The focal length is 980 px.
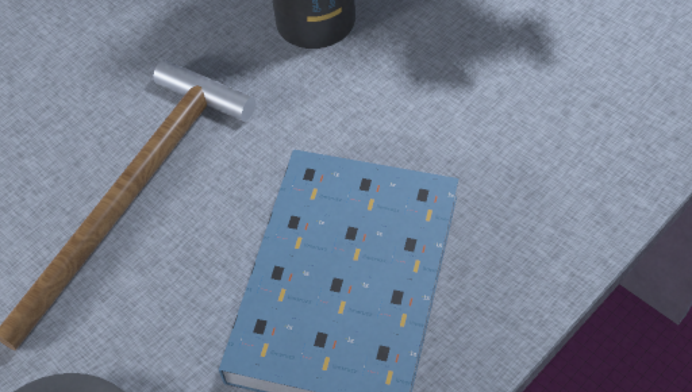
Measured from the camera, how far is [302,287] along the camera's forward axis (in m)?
0.868

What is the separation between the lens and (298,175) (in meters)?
0.935

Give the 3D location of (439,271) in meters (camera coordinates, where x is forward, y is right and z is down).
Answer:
(0.906, 0.086, 0.069)

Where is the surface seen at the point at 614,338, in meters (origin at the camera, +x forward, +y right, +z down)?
(1.524, 0.413, 0.220)

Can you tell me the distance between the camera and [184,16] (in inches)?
43.21

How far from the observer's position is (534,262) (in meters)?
0.908

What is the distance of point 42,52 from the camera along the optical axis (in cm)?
107.9

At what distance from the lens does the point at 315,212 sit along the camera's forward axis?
2.987 feet

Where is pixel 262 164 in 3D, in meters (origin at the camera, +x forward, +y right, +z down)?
(0.982, -0.083, -0.032)

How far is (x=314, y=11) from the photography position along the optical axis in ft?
3.332

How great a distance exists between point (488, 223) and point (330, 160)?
0.529 feet

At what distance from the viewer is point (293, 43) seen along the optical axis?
106.5 cm

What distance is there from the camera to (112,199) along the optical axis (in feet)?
3.072

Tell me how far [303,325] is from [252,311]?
4.8cm
